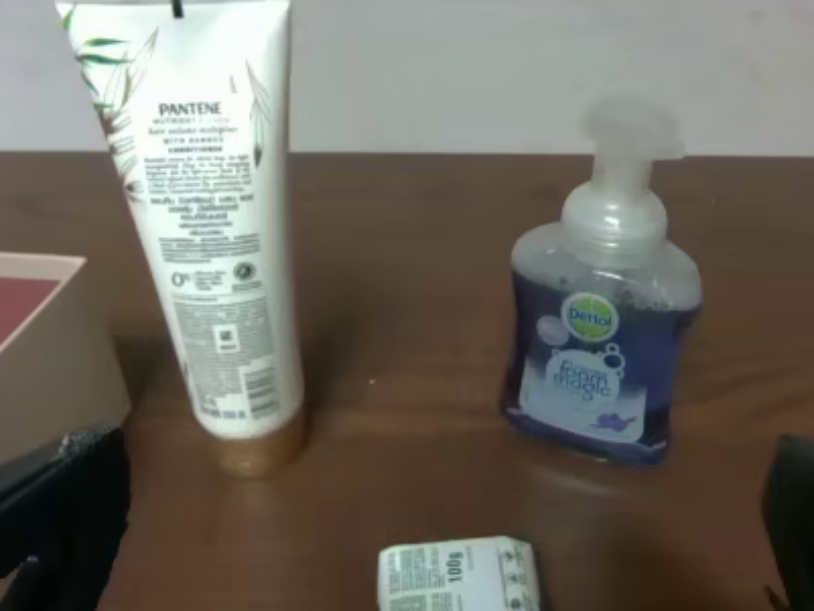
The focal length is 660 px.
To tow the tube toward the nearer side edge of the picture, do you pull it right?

no

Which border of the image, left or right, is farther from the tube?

right

